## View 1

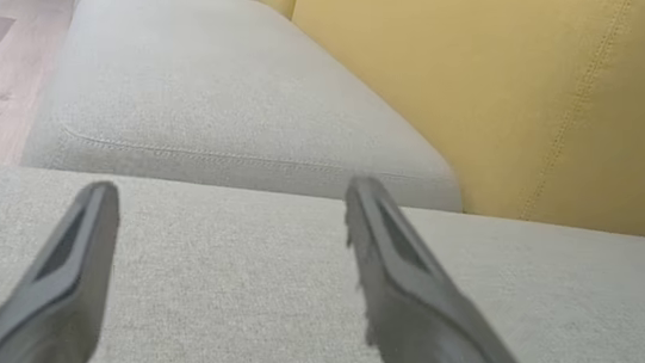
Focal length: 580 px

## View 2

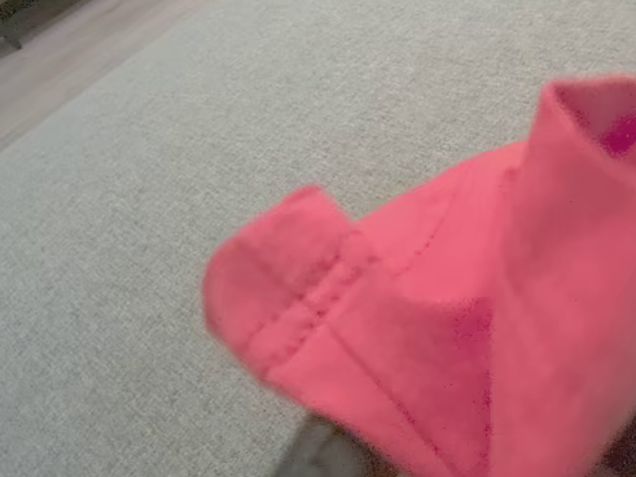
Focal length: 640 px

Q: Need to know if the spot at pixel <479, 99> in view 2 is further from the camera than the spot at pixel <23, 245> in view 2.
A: No.
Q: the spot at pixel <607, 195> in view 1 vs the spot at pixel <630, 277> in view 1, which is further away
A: The spot at pixel <607, 195> in view 1 sits farther back.
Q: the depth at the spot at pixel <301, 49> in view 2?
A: 357 mm, roughly.
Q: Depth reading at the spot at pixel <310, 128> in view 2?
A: Approximately 293 mm.
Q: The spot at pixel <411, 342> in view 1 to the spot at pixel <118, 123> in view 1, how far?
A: My estimate is 627 mm.
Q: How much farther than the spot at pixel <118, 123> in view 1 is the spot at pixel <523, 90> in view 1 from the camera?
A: Just about 148 mm.
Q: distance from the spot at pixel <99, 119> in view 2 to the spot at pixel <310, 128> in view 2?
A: That's roughly 176 mm.
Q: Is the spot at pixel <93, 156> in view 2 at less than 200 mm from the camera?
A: No.
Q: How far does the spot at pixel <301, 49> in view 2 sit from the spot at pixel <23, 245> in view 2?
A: Approximately 165 mm.
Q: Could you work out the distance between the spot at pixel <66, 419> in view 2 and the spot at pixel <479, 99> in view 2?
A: Estimated: 191 mm.
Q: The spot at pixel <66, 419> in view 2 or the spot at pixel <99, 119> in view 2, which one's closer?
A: The spot at pixel <66, 419> in view 2, it seems.
